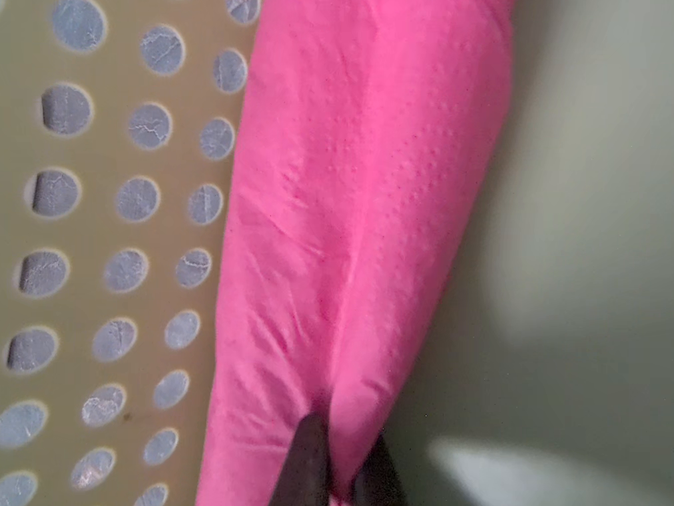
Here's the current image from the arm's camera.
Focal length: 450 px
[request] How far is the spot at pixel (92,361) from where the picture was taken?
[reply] 10.3 cm
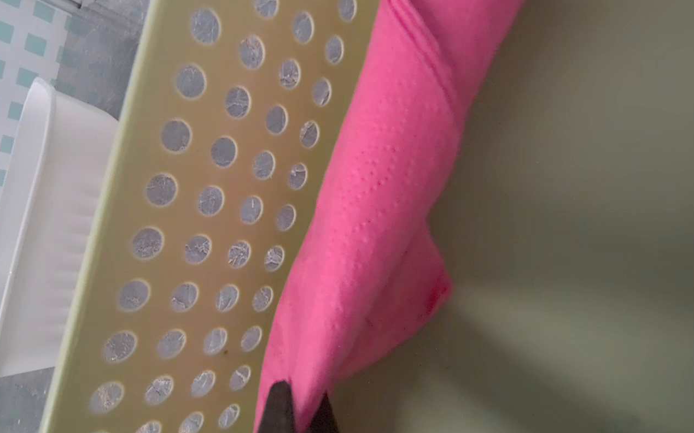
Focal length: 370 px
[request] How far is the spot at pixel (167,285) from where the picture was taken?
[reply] 10.6 cm
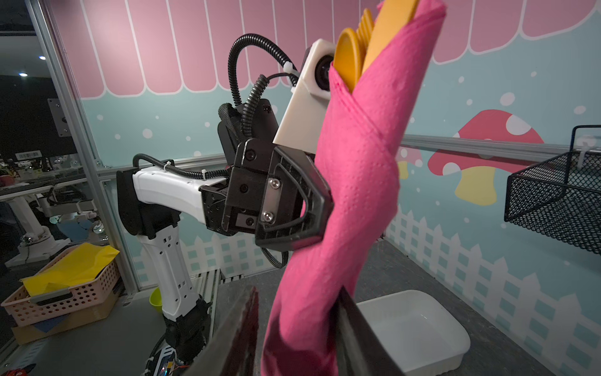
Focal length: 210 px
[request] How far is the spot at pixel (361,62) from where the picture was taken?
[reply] 8.2 cm
